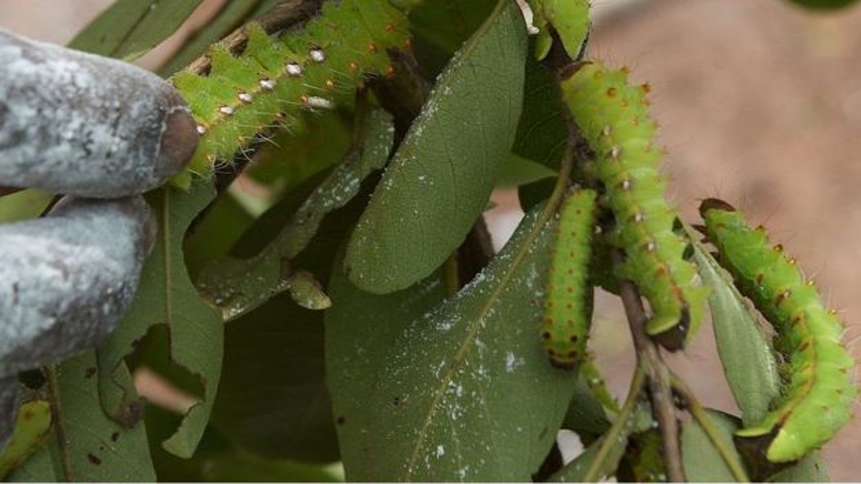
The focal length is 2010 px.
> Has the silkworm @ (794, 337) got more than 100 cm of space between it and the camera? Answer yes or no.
No
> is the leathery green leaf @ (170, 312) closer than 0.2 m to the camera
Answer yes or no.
No
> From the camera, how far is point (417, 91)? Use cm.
47.4 cm
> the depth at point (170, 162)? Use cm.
39.7 cm
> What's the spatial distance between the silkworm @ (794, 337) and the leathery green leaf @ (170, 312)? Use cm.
14.0 cm
